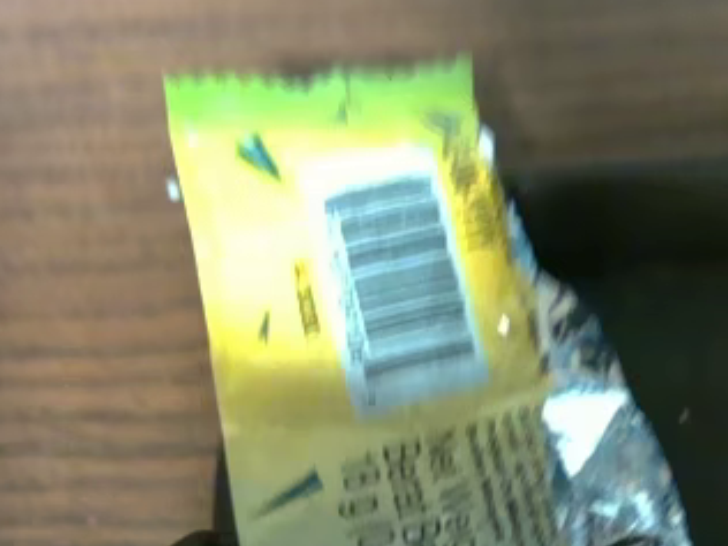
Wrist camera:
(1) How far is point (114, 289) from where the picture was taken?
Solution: 14.0 centimetres.
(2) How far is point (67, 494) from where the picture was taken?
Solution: 13.2 centimetres.
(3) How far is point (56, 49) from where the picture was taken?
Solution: 15.8 centimetres.
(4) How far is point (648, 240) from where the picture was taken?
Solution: 11.9 centimetres.
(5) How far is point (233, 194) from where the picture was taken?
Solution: 10.1 centimetres.
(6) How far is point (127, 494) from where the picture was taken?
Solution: 13.0 centimetres.
